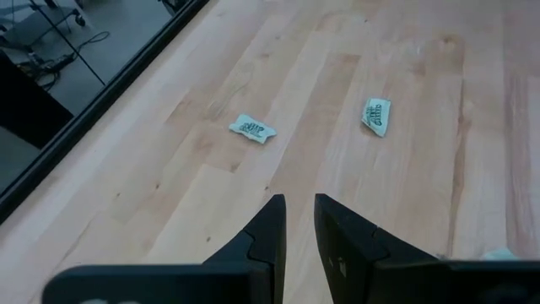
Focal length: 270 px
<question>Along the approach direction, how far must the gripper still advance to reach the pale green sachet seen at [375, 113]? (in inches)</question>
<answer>Roughly 9.7 inches.</answer>
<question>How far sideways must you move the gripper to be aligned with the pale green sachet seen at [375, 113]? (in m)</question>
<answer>I'd say 0.121 meters right.</answer>
